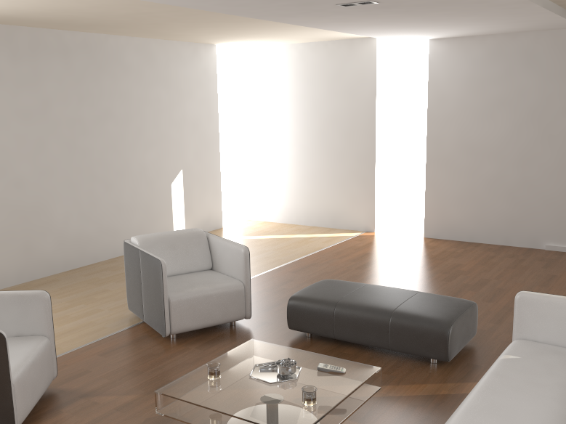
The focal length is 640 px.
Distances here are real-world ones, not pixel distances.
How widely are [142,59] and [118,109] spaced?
0.72 m

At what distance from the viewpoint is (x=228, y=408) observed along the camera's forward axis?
10.4 feet

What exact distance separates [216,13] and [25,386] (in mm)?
3729

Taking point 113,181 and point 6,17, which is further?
point 113,181

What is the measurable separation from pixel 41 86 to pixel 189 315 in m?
3.26

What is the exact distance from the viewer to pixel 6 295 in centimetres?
398

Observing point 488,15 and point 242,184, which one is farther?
point 242,184

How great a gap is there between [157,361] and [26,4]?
2.99 meters

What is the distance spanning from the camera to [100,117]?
7357 mm

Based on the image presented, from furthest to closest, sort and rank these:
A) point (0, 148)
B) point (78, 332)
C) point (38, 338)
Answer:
1. point (0, 148)
2. point (78, 332)
3. point (38, 338)

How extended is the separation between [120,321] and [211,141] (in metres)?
4.15

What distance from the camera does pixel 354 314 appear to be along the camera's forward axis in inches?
182

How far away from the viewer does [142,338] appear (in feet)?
16.4

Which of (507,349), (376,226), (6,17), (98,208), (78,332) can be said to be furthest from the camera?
(376,226)

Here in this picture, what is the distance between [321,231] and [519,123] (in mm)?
2938

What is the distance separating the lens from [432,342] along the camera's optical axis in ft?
14.2

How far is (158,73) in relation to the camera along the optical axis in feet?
26.6

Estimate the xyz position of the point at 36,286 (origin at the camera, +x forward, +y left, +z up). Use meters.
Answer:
(6.50, 2.52, -0.76)

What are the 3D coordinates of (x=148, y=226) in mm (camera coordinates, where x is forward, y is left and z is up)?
(8133, 1706, -189)

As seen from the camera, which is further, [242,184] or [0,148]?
[242,184]

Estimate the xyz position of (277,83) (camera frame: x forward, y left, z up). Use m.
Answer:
(9.39, 0.09, 1.85)

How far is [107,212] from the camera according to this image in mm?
7537

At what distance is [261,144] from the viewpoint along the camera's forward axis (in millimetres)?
9692
